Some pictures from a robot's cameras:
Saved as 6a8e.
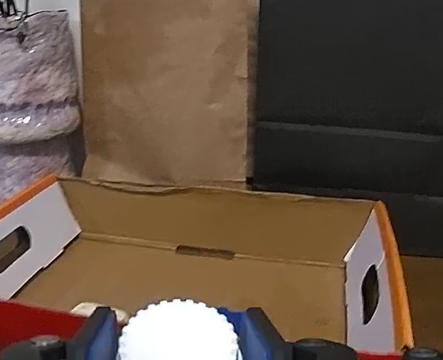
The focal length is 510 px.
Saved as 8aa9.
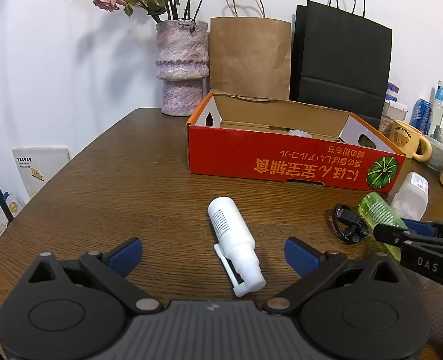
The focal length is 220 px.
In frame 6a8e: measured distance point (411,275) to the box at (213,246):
19.8 cm
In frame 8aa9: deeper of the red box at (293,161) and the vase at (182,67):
the vase
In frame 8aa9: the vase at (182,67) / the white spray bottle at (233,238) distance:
42.1 cm
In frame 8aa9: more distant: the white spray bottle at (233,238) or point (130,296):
the white spray bottle at (233,238)
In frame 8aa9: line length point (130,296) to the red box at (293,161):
25.7 cm
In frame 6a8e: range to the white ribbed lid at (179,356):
13.2 cm
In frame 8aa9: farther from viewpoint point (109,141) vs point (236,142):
point (109,141)
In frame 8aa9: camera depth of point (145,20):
49.1 cm
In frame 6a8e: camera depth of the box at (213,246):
50.1 cm
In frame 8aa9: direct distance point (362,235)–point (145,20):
69.6 cm
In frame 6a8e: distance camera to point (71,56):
58.2 cm
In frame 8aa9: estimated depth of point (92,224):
21.1 cm
